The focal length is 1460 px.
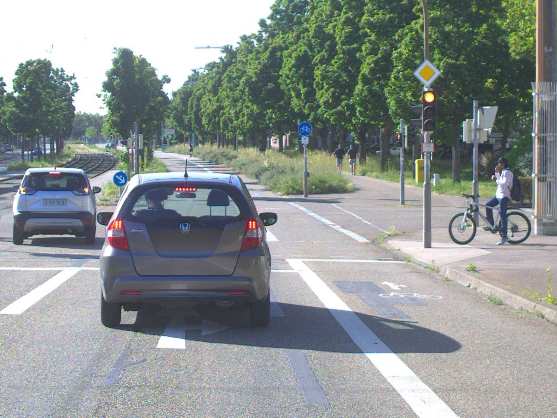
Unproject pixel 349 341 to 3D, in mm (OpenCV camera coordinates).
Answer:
(650, 1207, 13413)

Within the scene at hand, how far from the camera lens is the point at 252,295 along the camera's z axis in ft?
45.3

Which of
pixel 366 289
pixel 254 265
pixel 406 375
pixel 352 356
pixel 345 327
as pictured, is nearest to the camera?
pixel 406 375

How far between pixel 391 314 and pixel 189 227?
3.28m

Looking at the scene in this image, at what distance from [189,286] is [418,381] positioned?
3.43 m

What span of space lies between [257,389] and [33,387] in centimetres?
160

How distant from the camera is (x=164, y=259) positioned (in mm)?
13706

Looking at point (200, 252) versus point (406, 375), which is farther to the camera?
point (200, 252)

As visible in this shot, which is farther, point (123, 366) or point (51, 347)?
point (51, 347)

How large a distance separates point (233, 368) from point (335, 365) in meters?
0.89

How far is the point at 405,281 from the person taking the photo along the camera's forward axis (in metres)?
21.2

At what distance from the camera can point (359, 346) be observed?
43.3 ft

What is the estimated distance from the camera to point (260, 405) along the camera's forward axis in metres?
9.60

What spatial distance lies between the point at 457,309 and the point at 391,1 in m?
62.7

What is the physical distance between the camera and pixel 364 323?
15.1m

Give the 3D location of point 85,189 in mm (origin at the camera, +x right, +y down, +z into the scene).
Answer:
(-3928, -396, 29521)

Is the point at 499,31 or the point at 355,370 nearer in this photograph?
the point at 355,370

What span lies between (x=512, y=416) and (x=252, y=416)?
1642 millimetres

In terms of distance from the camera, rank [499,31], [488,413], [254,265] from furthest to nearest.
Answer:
1. [499,31]
2. [254,265]
3. [488,413]

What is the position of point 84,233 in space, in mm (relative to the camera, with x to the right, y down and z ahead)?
(-4009, 494, 30081)

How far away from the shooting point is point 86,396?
9.81 metres

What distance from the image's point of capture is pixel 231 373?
11.3 m

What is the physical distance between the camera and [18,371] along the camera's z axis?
11068 millimetres
